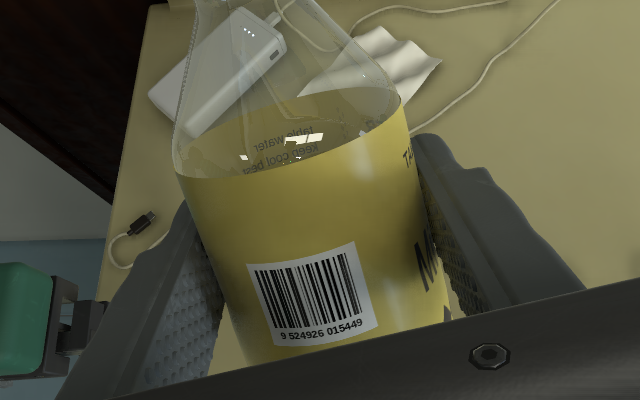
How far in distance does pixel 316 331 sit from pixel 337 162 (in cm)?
4.2

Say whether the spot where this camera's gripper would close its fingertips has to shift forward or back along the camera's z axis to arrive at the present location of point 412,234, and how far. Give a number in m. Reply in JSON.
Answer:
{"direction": "back", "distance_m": 0.045}

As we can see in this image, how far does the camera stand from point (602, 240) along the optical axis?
453 mm

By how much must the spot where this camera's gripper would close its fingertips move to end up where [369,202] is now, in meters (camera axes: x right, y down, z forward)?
(0.012, 0.001, -0.057)

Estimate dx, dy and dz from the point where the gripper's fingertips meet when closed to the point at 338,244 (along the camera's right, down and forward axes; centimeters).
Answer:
(0.5, 1.1, -5.8)

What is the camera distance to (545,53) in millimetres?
525

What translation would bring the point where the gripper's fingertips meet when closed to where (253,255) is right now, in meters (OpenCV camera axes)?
(-0.014, 0.014, -0.055)

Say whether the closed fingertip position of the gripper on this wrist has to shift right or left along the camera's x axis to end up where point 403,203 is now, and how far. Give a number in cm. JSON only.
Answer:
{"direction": "right", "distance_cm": 2.1}

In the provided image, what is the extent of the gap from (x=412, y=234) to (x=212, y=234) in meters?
0.05

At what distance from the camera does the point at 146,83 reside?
0.59m

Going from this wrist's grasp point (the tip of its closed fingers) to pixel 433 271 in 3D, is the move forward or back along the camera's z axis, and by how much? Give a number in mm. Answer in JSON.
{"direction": "back", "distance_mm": 35}

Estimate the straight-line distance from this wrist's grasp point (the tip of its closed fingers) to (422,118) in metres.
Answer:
0.36

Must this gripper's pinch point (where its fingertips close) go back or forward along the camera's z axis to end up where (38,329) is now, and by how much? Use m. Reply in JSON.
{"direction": "forward", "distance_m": 0.078}

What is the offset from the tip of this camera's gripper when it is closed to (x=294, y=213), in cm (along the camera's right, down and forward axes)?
(-0.5, 0.4, -6.2)

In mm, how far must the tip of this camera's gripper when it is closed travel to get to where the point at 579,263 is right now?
337

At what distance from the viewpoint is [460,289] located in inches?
4.84

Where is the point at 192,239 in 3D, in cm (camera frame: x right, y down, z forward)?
(-3.3, 1.0, 15.0)

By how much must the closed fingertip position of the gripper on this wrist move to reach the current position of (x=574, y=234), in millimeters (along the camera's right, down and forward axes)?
(204, 28, 272)

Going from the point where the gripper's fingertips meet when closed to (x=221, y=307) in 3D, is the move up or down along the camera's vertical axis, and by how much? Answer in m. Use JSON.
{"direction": "down", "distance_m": 0.031}
